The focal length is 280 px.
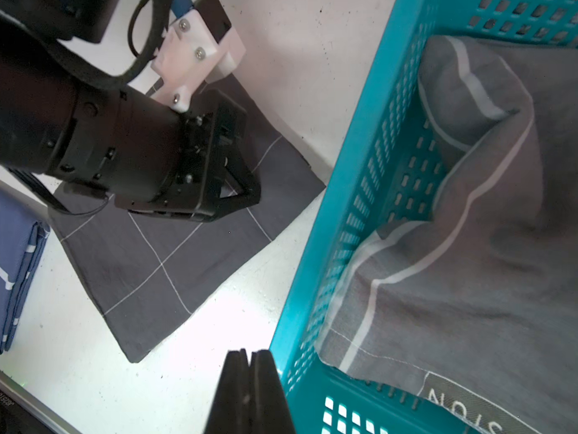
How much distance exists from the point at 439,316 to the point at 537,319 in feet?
0.175

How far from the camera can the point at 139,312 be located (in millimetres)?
270

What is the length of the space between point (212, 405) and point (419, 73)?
0.212 metres

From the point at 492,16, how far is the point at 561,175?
0.361ft

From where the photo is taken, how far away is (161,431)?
268 millimetres

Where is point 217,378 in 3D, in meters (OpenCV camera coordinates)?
(-0.069, 0.141, 0.262)

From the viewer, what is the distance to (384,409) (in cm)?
23.7

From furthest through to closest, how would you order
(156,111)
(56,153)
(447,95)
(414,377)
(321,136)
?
(321,136) > (414,377) > (447,95) > (156,111) > (56,153)

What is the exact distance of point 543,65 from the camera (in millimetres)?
189

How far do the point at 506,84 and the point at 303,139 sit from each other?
5.50 inches

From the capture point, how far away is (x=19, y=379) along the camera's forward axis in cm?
29.3

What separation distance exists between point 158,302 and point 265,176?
158mm

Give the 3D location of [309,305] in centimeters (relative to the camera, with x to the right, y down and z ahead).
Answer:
(0.9, 4.2, 14.8)

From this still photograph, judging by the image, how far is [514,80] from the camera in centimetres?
16.6

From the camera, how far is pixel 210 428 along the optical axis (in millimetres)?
63

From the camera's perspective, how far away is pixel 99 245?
27.9 cm

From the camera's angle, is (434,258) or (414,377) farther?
(414,377)

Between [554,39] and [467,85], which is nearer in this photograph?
[467,85]

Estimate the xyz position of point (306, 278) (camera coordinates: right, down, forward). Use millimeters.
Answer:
(8, 29, 148)

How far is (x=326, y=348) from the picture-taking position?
0.197 m

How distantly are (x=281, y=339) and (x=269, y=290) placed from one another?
10.8 centimetres

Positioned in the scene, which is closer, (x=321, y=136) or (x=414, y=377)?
(x=414, y=377)

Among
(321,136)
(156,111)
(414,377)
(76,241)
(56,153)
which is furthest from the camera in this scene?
(76,241)
